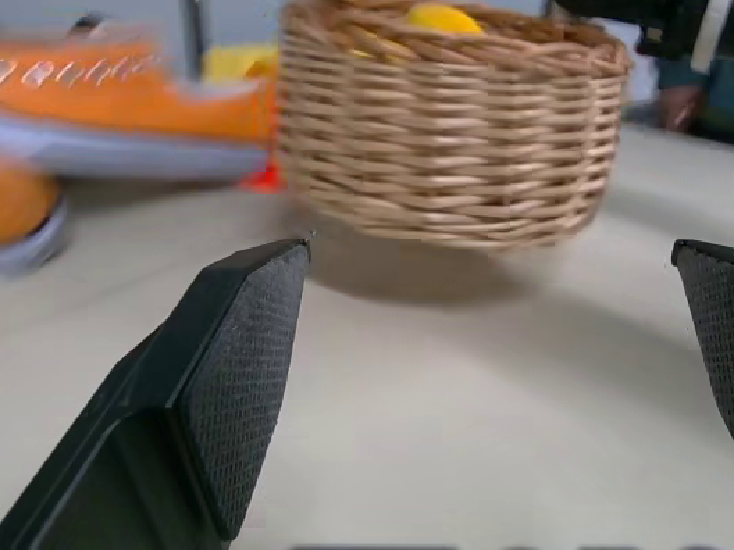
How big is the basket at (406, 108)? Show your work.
Physical size ≈ 17.8 cm
Endpoints: (279, 72), (611, 167)
Apparent size = √((611 - 279)² + (167 - 72)²) = 345 px
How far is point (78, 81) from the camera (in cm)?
35.5
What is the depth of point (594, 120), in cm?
26.8
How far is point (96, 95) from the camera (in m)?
0.360
